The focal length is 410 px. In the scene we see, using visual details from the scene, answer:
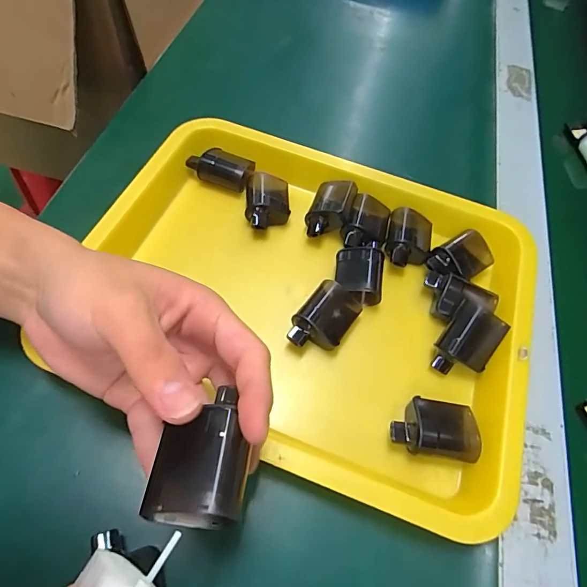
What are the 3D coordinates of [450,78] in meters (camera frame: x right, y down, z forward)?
(0.199, -0.274, 0.528)

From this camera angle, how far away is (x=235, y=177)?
36.9 cm

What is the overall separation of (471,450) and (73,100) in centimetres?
46.9

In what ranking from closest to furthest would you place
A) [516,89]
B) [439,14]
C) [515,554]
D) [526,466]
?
[515,554] → [526,466] → [516,89] → [439,14]

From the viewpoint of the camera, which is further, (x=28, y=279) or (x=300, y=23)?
(x=300, y=23)

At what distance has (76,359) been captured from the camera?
0.205 metres

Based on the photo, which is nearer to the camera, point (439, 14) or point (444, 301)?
point (444, 301)

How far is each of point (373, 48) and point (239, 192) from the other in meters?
0.316

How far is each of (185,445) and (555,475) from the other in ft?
0.832

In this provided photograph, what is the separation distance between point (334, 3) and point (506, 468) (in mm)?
629

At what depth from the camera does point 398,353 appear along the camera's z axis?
1.036 feet

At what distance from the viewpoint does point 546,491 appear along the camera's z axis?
0.278 meters

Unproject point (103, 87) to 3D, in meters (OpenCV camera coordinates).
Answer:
(-0.228, -0.247, 0.497)

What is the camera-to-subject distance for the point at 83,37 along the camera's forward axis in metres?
0.456

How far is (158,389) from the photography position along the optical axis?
157 mm

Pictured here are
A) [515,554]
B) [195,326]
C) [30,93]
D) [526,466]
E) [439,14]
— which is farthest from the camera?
[439,14]

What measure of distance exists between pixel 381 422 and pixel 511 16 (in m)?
0.705

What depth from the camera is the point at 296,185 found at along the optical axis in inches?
15.37

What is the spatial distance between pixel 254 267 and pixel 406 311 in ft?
0.424

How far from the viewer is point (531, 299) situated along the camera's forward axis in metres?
0.303

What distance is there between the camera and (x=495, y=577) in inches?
9.85

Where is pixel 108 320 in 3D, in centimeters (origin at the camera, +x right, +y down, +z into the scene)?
(-7.6, 1.1, 17.2)

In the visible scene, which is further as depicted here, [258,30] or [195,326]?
[258,30]
